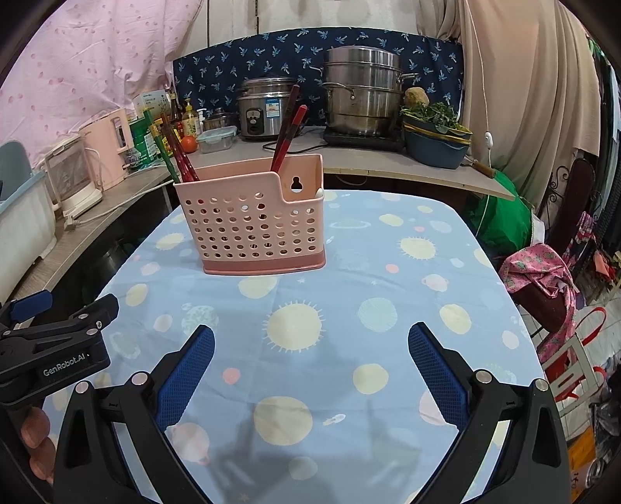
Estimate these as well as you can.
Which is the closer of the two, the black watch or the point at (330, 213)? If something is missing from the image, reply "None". None
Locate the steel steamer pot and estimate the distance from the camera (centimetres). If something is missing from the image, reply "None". (361, 97), 61.9 centimeters
